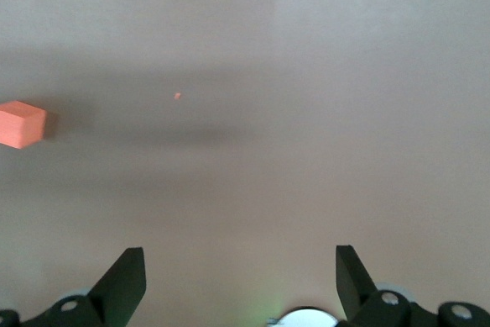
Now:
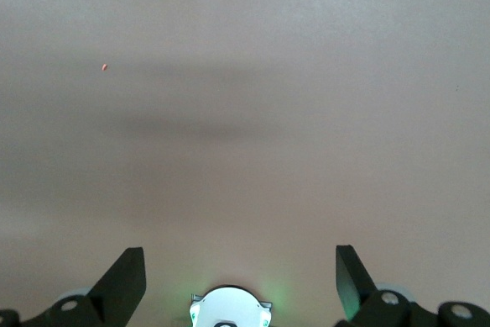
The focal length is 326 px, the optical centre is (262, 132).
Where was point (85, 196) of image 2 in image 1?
[158, 224]
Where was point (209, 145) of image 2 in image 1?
[284, 167]
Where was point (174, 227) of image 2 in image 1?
[248, 251]
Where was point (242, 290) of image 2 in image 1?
[320, 311]
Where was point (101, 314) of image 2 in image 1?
on the gripper
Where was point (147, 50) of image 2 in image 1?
[220, 77]
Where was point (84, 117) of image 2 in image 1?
[157, 147]
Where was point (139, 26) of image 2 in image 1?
[212, 53]
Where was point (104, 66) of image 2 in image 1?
[177, 96]
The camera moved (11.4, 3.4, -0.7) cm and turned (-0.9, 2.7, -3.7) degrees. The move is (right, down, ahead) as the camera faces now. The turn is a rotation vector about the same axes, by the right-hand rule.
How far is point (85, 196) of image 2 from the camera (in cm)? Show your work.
Match in image 1: (158, 224)
Lens distortion: small
With the camera's turn undone = (158, 224) rotated by (0.9, -2.7, 3.7) degrees = (136, 213)
Disparity in x = 136 − 85 = 51 px
Pixels from centre = 136 − 262 = -126 px
Depth = (focal length × move right − pixels from centre × move ahead) ÷ disparity = (326 × 11.4 − (-126) × (-0.7)) ÷ 51 = (3716.4 − 88.2) ÷ 51 = 3628.2 ÷ 51 = 71.1 cm
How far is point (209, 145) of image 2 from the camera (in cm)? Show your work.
Match in image 1: (284, 167)
Lens distortion: small
With the camera's turn undone = (284, 167) rotated by (0.9, -2.7, 3.7) degrees = (266, 163)
Disparity in x = 266 − 209 = 57 px
Pixels from centre = 266 − 262 = 4 px
Depth = (focal length × move right − pixels from centre × move ahead) ÷ disparity = (326 × 11.4 − 4 × (-0.7)) ÷ 57 = (3716.4 − (-2.8)) ÷ 57 = 3719.2 ÷ 57 = 65.2 cm
